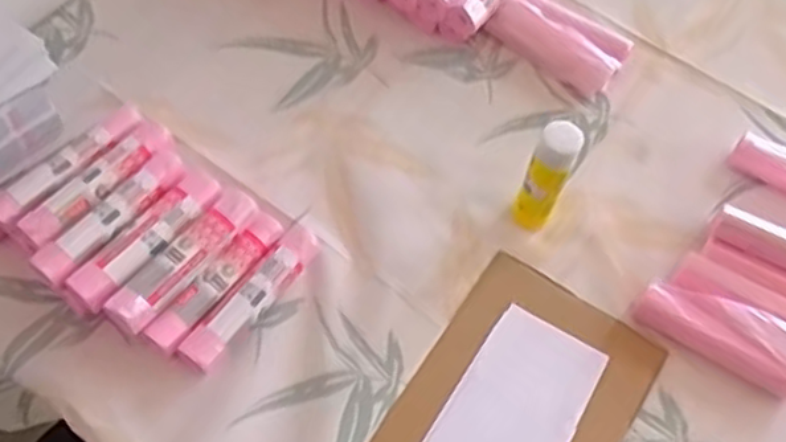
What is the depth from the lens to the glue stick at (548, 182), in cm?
58.1
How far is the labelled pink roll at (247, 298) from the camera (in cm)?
56.1
